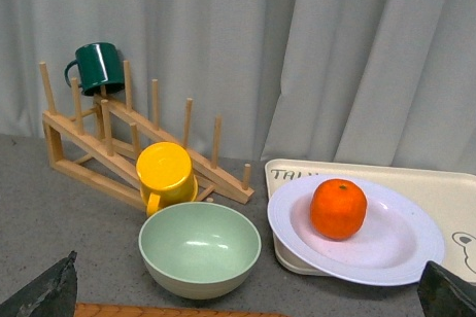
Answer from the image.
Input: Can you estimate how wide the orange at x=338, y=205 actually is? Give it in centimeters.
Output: 6.9
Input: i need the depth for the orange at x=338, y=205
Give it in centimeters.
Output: 52.5
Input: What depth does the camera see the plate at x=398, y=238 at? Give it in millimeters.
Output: 575
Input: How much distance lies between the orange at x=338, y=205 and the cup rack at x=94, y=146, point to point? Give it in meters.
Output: 0.350
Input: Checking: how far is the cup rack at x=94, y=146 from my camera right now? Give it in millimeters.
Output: 599
